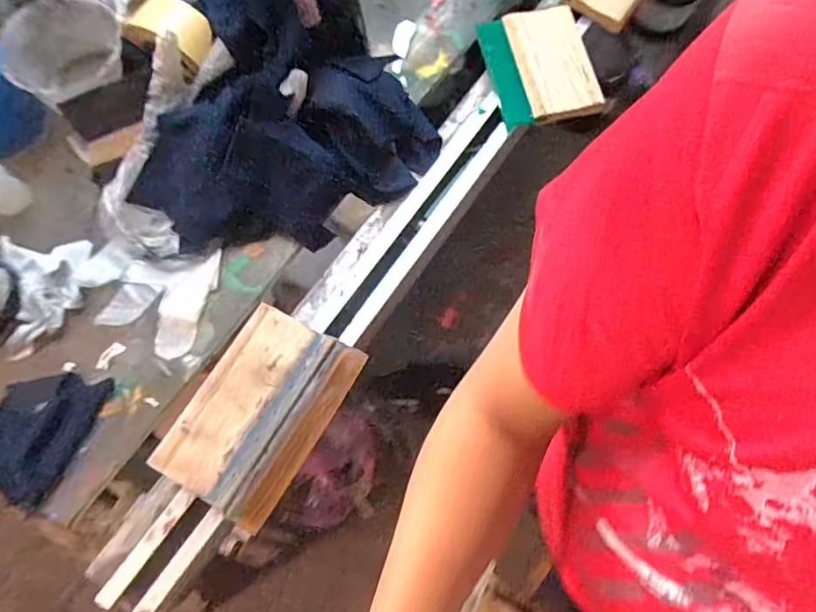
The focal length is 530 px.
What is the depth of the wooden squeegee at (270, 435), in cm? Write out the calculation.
Endpoints: (319, 333), (201, 501)
True span ≈ 19.3 cm
Apparent span = √((319 − 201)² + (501 − 333)²) = 205 px
Depth = focal length × true span ÷ apparent span = 530 × 19.3 ÷ 205 = 49.9 cm
